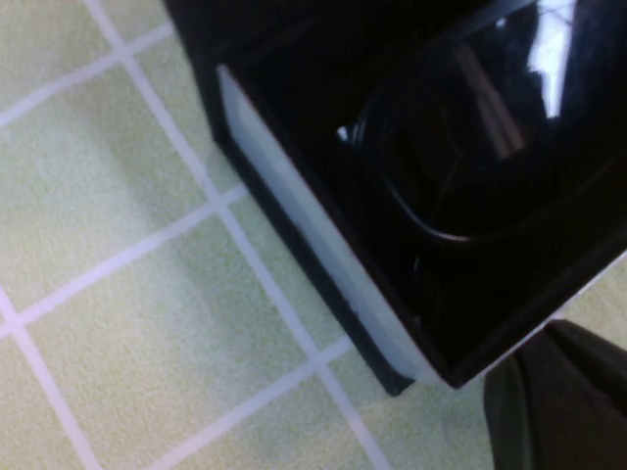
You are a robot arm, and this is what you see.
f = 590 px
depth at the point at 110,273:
12.8cm
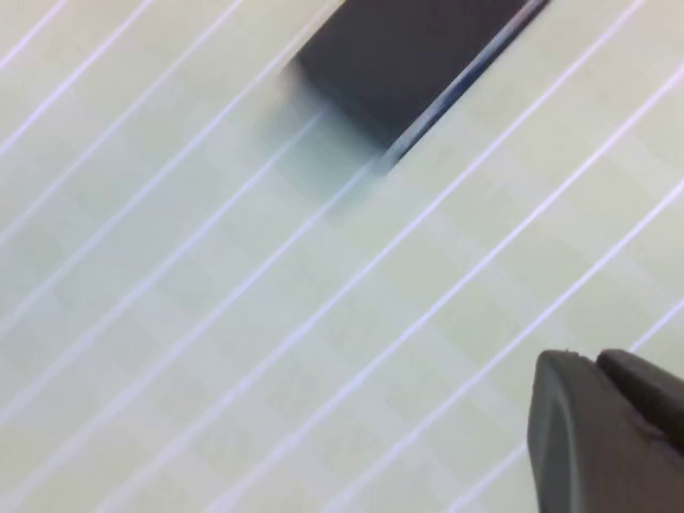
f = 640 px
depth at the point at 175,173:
36.3cm
